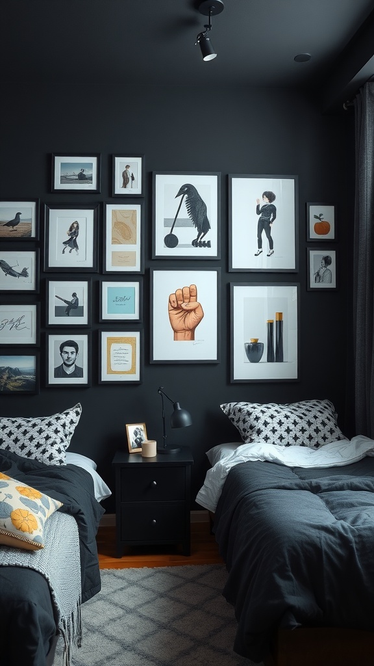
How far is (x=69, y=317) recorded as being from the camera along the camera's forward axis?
140 inches

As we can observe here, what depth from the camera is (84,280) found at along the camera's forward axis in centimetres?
357

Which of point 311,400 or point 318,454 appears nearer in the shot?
point 318,454

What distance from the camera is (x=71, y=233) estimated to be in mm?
3576

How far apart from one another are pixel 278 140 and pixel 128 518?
8.75 feet

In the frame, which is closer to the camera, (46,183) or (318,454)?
(318,454)

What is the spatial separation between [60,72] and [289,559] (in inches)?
125

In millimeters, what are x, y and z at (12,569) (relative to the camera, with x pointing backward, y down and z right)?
(-1691, 742, -548)

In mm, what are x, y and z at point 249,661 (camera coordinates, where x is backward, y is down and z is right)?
(-2088, 1272, 241)

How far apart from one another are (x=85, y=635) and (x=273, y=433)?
1488 mm

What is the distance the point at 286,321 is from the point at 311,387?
19.3 inches

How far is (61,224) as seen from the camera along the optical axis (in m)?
3.57

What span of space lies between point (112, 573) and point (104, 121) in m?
2.82

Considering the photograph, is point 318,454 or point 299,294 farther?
point 299,294

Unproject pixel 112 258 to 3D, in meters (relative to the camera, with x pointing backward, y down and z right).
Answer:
(-3.59, -0.50, -0.50)

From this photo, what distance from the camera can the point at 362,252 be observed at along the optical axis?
328cm

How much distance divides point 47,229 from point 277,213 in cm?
155

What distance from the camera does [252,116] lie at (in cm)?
371

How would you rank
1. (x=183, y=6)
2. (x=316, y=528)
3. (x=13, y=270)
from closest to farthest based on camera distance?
(x=316, y=528)
(x=183, y=6)
(x=13, y=270)

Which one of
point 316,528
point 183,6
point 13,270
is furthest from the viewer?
point 13,270

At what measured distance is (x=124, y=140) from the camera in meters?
3.64

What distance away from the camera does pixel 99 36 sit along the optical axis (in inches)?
120

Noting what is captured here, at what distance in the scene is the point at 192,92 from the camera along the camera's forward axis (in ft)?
12.1
